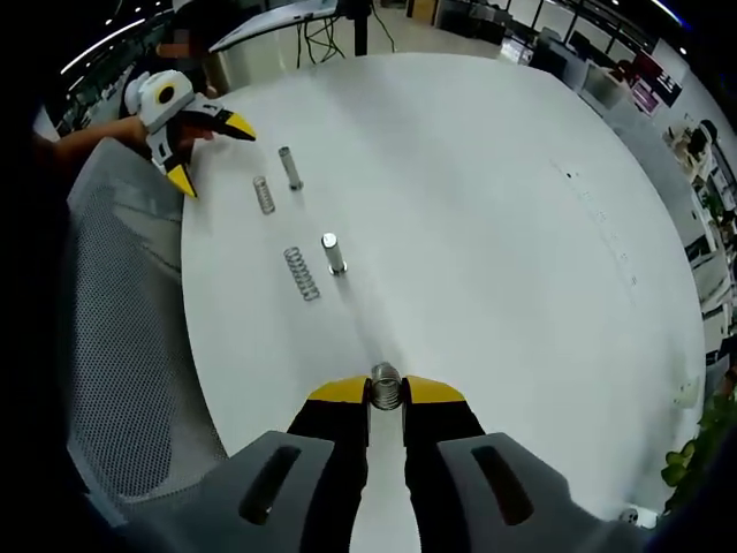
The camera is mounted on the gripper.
The surface at <439, 152> lies at roughly 11.3 inches from the camera.
The depth of the surface at <576, 366> is 7.5 inches.
Seen from the camera, the surface at <553, 144> lies at a depth of 13.0 inches.
Of the surface at <509, 186> and the surface at <252, 249>, the one in front from the camera's view is the surface at <252, 249>.
The range from the camera to the surface at <364, 176> is 10.4 inches.
The segment joining the surface at <509, 186> and the surface at <433, 146> has a length of 4.5 inches.
